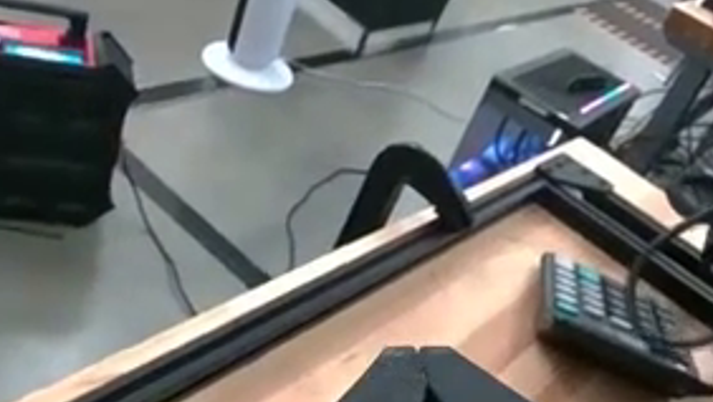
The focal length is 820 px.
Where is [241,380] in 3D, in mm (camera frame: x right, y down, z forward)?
(-66, 103, 465)

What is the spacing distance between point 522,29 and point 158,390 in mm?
4078

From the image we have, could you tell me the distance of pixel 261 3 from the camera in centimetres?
272.4

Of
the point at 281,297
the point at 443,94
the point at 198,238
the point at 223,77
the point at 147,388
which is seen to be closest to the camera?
the point at 147,388

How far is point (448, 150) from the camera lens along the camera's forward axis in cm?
292.9

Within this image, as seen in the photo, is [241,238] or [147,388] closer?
[147,388]

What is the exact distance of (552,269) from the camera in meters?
0.642

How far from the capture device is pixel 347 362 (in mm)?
505

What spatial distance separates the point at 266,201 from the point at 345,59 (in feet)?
3.700

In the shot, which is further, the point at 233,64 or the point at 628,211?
the point at 233,64

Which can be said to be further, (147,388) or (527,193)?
(527,193)

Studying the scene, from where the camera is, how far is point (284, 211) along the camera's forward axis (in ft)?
7.501

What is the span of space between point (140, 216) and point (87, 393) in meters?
1.713

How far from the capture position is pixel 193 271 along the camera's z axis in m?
1.962

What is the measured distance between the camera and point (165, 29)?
9.686 ft

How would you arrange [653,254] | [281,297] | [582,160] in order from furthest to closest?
[582,160]
[653,254]
[281,297]

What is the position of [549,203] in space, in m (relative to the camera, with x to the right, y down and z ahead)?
(0.177, 0.003, 0.754)

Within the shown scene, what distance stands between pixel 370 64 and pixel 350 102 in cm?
39.2

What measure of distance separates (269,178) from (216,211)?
0.849 ft

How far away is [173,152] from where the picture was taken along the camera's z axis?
7.680 feet

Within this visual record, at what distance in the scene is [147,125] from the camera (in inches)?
95.26

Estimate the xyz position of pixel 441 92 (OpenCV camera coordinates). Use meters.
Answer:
(0.339, -0.433, 3.321)

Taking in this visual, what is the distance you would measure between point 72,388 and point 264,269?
1654 millimetres
